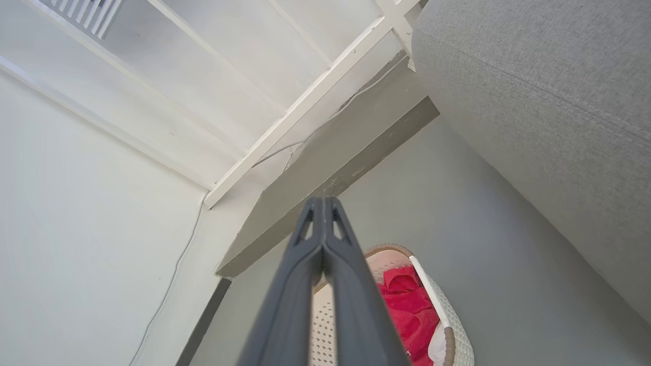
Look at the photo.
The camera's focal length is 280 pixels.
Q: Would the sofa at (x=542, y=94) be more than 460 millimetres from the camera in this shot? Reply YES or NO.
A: NO
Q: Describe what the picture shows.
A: A gray gripper points toward a light-colored basket holding red fabric on a gray floor, with a gray upholstered piece on the right and white walls and beams on the left.
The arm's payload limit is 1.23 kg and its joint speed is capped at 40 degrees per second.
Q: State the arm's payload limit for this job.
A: The arm's payload limit is 1.23 kg.
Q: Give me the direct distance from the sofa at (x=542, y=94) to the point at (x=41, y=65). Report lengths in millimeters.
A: 1124
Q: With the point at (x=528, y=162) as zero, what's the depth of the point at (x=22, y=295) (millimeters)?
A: 411
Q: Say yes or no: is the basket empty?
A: No
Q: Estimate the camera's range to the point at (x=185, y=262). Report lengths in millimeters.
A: 951
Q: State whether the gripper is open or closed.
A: Closed
